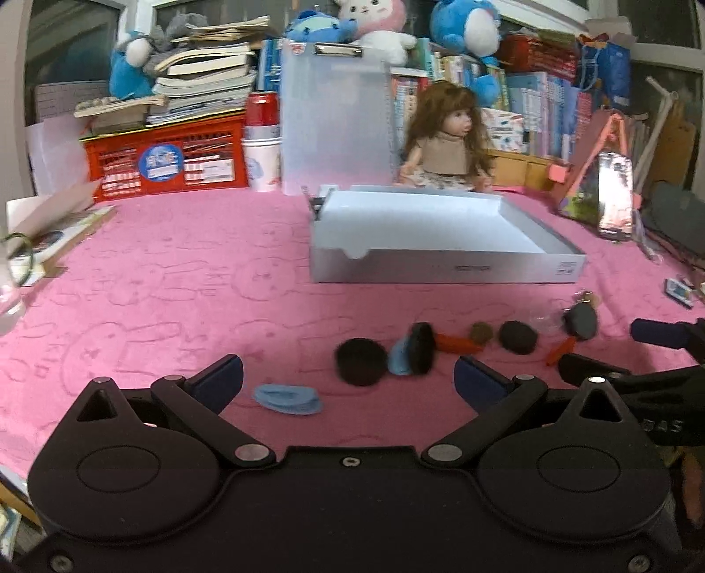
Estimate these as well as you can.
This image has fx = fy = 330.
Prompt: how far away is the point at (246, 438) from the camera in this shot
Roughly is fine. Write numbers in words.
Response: Six centimetres.

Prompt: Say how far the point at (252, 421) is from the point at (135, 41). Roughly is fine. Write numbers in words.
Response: Seventy-three centimetres.

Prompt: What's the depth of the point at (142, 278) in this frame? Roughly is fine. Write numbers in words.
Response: Twenty-nine centimetres.

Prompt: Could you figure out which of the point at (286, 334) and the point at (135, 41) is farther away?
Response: The point at (135, 41).

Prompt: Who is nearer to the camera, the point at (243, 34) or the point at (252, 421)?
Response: The point at (252, 421).

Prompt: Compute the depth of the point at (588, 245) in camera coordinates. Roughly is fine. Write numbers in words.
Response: Forty-four centimetres.

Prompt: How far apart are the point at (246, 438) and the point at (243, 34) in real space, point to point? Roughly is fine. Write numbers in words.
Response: Sixty-eight centimetres.

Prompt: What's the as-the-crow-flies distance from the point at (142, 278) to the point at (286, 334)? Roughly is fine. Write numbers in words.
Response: Eighteen centimetres.

